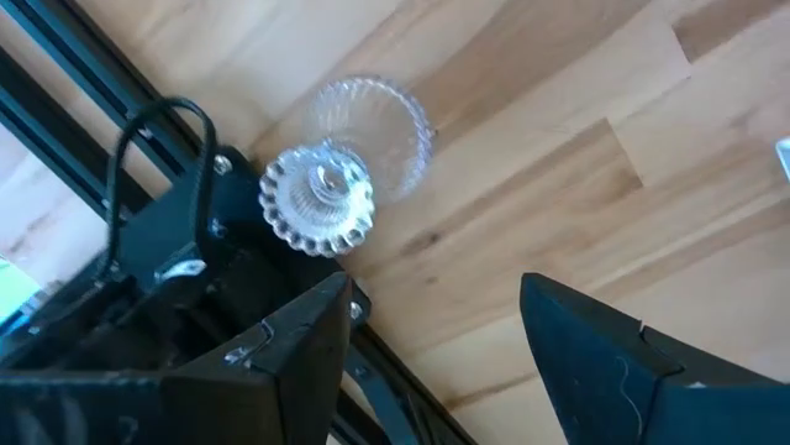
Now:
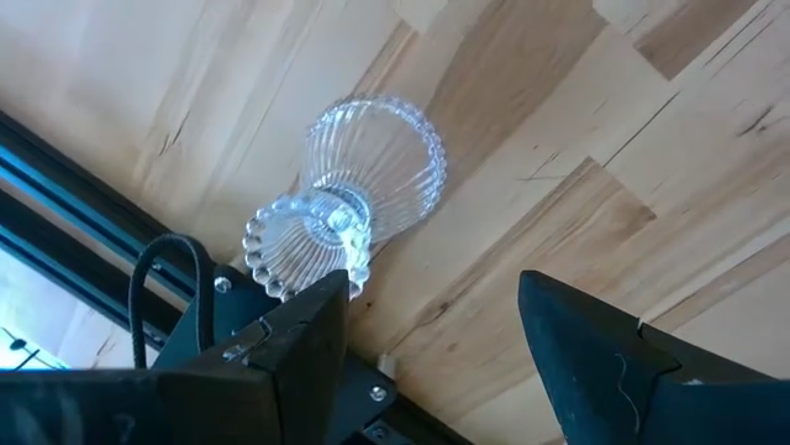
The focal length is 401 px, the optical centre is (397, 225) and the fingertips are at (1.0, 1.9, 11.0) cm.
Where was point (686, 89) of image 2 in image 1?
[700, 75]
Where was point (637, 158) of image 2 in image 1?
[643, 130]
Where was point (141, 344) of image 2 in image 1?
[116, 230]
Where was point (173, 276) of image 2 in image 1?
[162, 146]
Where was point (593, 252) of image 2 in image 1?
[581, 211]
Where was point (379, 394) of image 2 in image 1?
[355, 312]
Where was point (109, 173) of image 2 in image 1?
[109, 18]
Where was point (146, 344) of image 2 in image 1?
[118, 228]
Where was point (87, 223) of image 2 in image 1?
[77, 67]
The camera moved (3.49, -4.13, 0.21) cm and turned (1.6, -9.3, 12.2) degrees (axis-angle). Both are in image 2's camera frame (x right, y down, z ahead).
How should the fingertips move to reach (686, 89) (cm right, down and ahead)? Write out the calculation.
Same point in image 1: (700, 75)
Lens distortion: small
With the camera's turn undone = (700, 75) rotated by (-1.6, 9.3, -12.2) degrees = (766, -9)
Parallax in y = -9 - 89 = -98 px
Pixels from centre = -9 - 225 = -234 px
Depth = (focal length * move down - pixels from centre * move ahead) / parallax = (401 * (-4.13) - (-234) * 0.21) / (-98) = (-1656.13 - (-49.14)) / (-98) = -1606.99 / (-98) = 16.4 cm
Right of the camera: about 12.0 cm
Down from the camera: about -5.6 cm
Offset = (right, down, depth) - fingertips = (12.0, -5.6, 16.4) - (1.0, 1.9, 11.0) = (11.0, -7.5, 5.4) cm
Between the fingers? no
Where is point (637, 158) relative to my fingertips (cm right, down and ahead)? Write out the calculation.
Same point in image 1: (643, 130)
Lens distortion: small
With the camera's turn undone = (643, 130) rotated by (-1.6, 9.3, -12.2) degrees = (711, 68)
Parallax in y = 68 - 158 = -90 px
Pixels from centre = 68 - 225 = -157 px
Depth = (focal length * move down - pixels from centre * move ahead) / parallax = (401 * (-4.13) - (-157) * 0.21) / (-90) = (-1656.13 - (-32.97)) / (-90) = -1623.16 / (-90) = 18.0 cm
Right of the camera: about 10.9 cm
Down from the camera: about -3.0 cm
Offset = (right, down, depth) - fingertips = (10.9, -3.0, 18.0) - (1.0, 1.9, 11.0) = (9.9, -4.9, 7.0) cm
Between the fingers? no
